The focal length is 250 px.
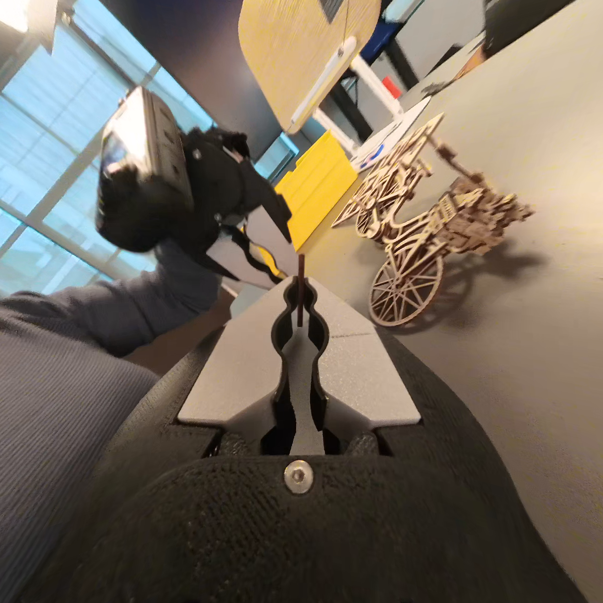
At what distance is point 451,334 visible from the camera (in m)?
0.144

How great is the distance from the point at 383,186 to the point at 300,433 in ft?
0.784

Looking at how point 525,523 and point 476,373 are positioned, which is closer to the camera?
point 525,523

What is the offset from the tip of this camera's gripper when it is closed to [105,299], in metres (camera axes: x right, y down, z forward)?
(-0.278, 0.011, 0.206)

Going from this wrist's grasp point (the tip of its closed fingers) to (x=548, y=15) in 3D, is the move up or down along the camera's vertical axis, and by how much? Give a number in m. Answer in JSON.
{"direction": "up", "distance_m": 0.404}

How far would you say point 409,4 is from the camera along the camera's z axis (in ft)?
9.028

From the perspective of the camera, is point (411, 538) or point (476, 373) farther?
point (476, 373)

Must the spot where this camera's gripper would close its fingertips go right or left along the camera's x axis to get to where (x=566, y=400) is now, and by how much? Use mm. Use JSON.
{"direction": "right", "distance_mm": 98}

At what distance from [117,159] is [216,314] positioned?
2.472m

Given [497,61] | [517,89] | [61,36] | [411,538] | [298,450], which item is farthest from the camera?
[61,36]

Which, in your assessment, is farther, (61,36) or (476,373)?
(61,36)

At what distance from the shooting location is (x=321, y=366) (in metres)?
0.079

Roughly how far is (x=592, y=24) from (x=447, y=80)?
0.279 meters

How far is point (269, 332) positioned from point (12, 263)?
349.9cm

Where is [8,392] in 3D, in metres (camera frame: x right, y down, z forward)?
(-0.247, 0.077, 0.214)

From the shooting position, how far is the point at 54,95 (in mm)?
2143

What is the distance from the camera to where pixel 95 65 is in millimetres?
2171

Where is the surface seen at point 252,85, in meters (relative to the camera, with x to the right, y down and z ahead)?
(-0.246, -1.073, 1.258)

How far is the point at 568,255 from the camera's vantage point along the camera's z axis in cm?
12.4

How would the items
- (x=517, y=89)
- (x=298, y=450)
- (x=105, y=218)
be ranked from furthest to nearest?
(x=517, y=89)
(x=298, y=450)
(x=105, y=218)

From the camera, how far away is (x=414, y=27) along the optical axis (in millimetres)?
2764

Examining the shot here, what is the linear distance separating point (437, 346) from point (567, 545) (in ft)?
0.279

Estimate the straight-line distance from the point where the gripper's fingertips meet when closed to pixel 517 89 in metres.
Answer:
0.318

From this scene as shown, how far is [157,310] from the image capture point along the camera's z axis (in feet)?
1.268

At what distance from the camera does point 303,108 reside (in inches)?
20.85

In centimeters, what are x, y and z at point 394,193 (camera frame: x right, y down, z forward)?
(8.5, -9.9, 23.2)

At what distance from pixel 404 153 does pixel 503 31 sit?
28.6cm
